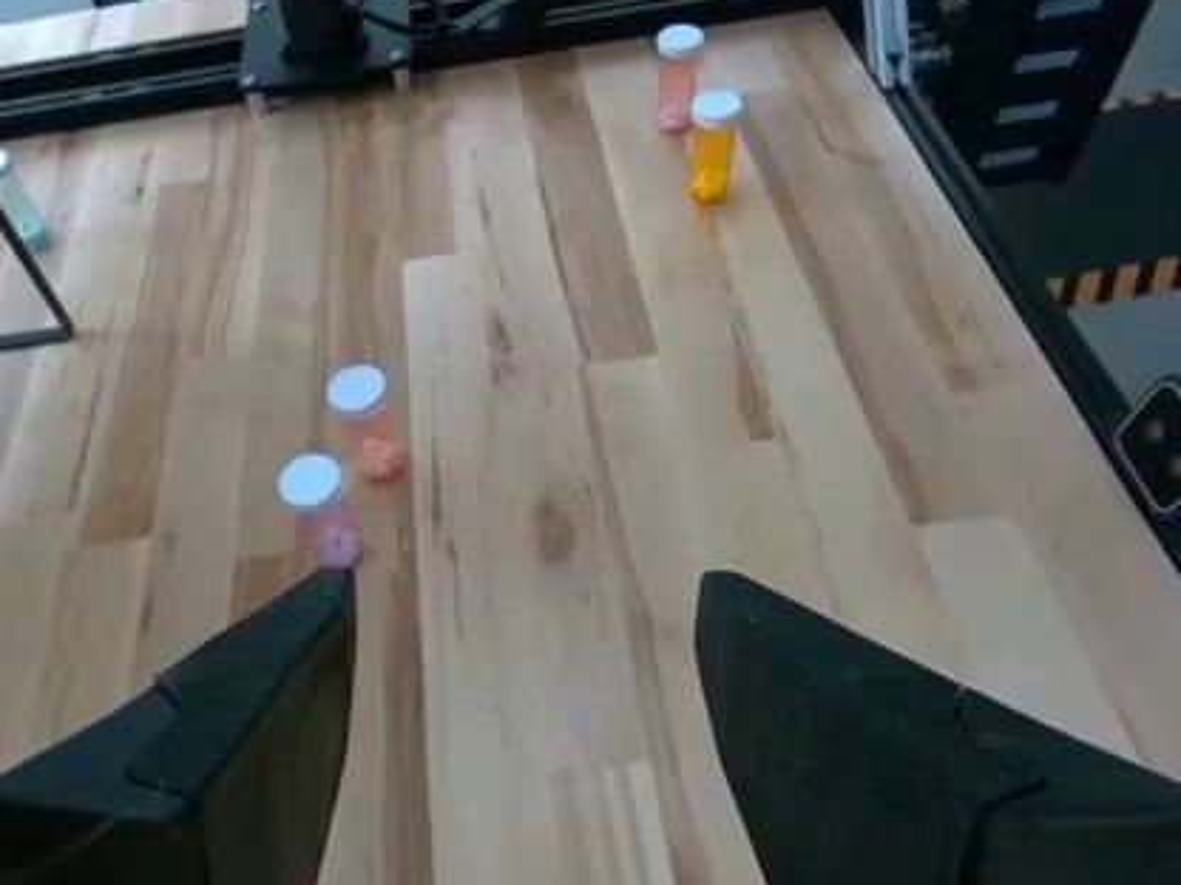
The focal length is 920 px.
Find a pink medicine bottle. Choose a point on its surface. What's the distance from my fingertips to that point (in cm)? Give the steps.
Where the fingertips would meet: at (545, 617), depth ≈ 11.0 cm
Pink medicine bottle: at (677, 41), depth ≈ 55.1 cm
Ahead = object depth − fingertip depth = 55.1 − 11.0 = 44.1 cm
Right of the fingertips ≈ 12.0 cm
Down from the fingertips ≈ -26.9 cm
Total distance = √(ahead² + right² + down²) = √(44.1² + 12.0² + (-26.9)²) = 53.0 cm
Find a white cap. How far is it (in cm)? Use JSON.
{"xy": [313, 486], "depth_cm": 38.1}
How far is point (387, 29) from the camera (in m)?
0.664
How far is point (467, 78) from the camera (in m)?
0.664
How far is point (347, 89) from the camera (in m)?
0.673
